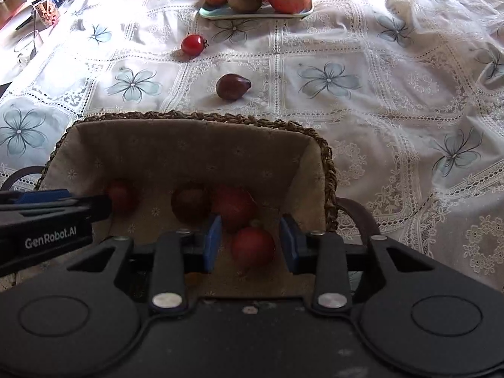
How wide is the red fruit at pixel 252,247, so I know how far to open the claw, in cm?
about 3.6 centimetres
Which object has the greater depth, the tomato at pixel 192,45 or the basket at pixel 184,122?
the tomato
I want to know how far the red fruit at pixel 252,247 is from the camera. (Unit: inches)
about 8.3 inches
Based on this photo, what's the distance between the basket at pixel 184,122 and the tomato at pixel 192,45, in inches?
about 9.1 inches
